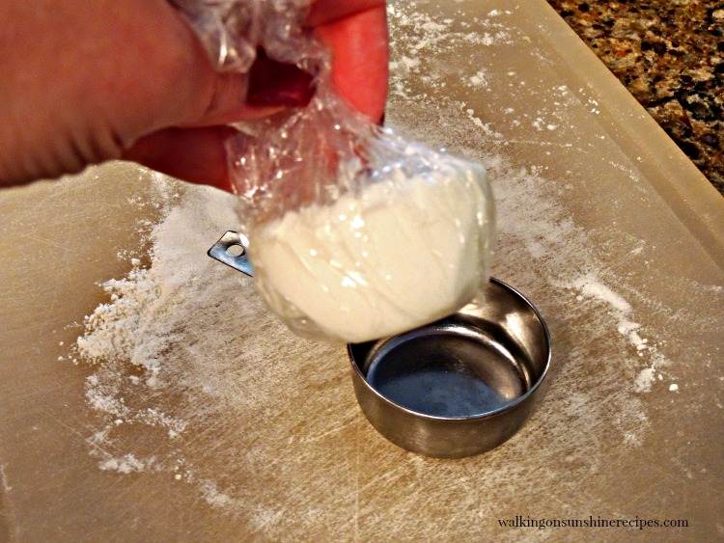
Range to the stainless steel cup located at (446, 372)? (Unit: centimetres) -> 37.6 cm
Say the depth of the point at (403, 153). (Unit: centimetres) -> 31.6 cm
Depth-wise, the point at (46, 89) or the point at (702, 9): which comes first? -> The point at (46, 89)
Please tell me the depth of the point at (621, 386) as seen from the camera. (Unit: centimetres) -> 37.3 cm
So how far is the point at (621, 386) from the stainless steel cup located at (446, 372)? (Unit: centimetres) -> 5.7 cm
What's the straight distance from the point at (702, 9) over to the point at (403, 153)? (Unit: centimetres) -> 26.2 cm
